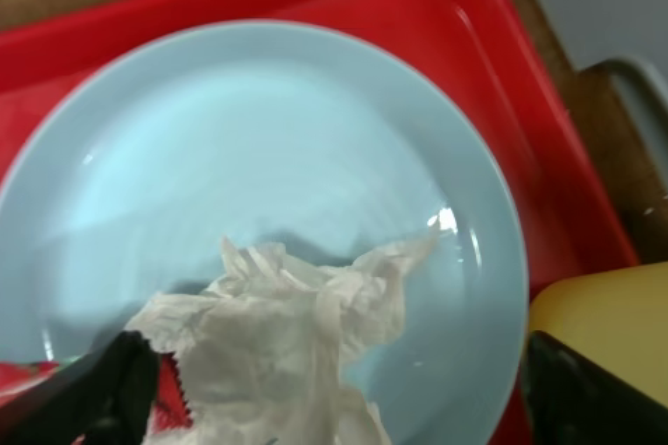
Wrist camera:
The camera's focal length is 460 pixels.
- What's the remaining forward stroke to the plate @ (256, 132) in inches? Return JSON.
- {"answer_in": 3.9}
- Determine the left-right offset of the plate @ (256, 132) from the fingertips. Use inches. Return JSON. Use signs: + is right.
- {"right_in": -1.2}
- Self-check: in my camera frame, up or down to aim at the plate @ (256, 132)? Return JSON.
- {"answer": "up"}
